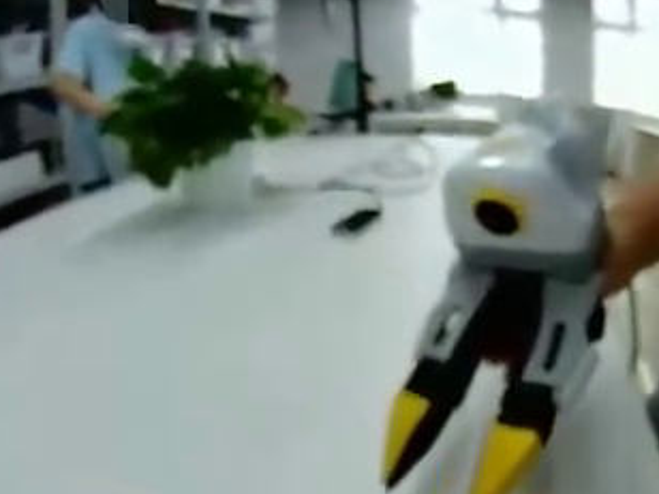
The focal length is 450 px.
depth of the point at column 555, row 152 - 182 mm
closer to viewer the point at column 307, row 167 vs the potted plant at column 193, row 122 - the potted plant at column 193, row 122
deeper of the point at column 142, row 392 and the point at column 193, row 195 - the point at column 193, row 195
depth to the point at column 97, row 405 - 299 mm
the point at column 193, row 356 vs the point at column 46, row 45 nearer - the point at column 193, row 356
